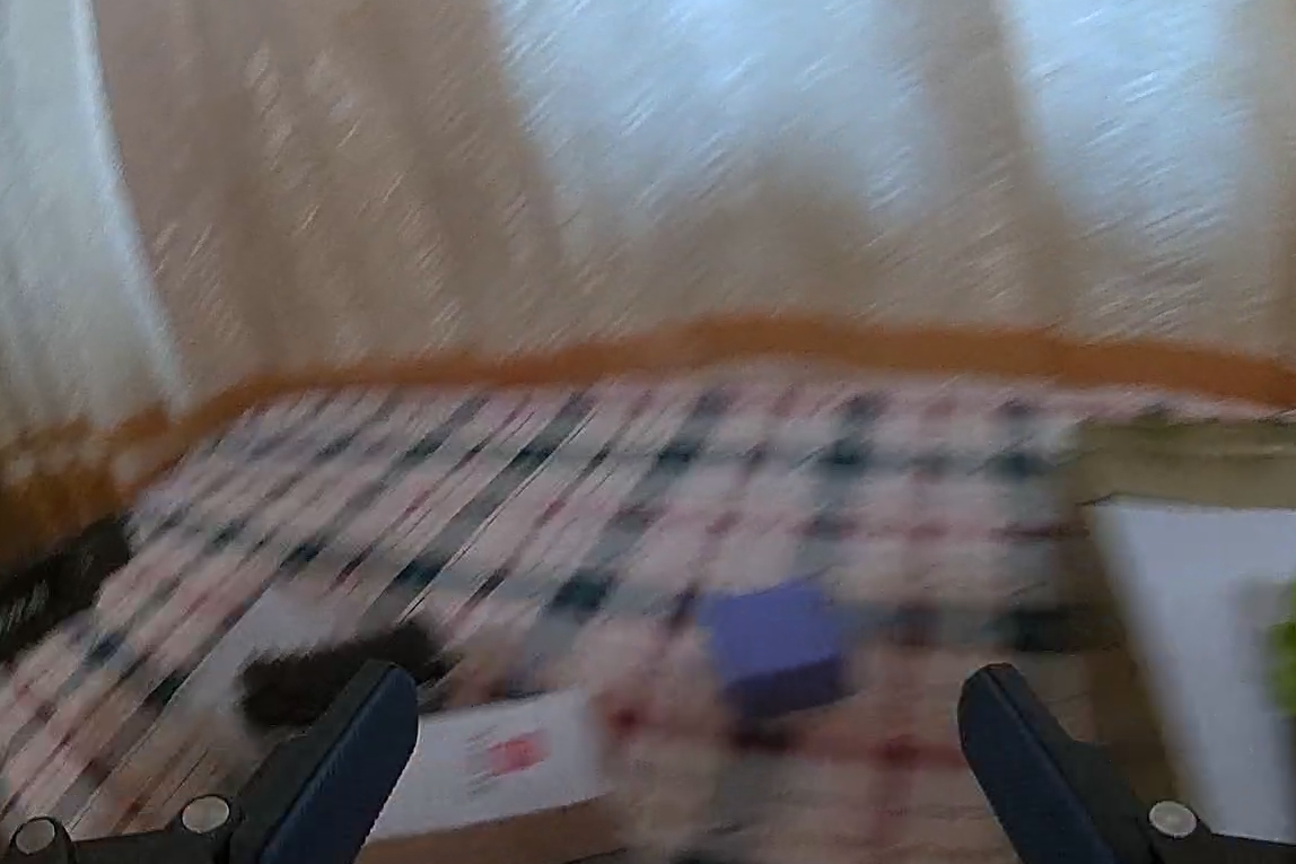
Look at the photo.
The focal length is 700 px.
i wonder if the purple block is wider than 50 millimeters
Reply YES or NO. NO.
